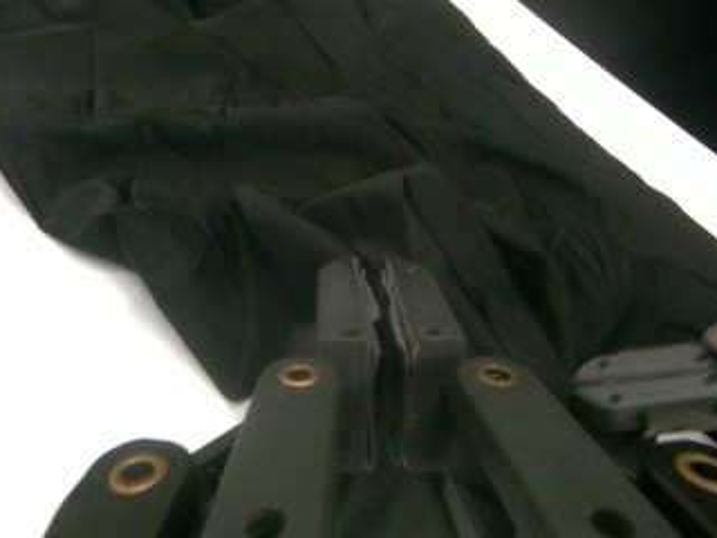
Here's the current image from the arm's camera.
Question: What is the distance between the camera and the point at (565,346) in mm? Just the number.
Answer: 205

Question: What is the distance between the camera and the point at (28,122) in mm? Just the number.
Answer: 159

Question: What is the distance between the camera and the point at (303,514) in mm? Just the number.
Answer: 46

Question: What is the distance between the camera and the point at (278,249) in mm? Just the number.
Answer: 152

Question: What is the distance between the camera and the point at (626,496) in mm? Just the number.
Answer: 47

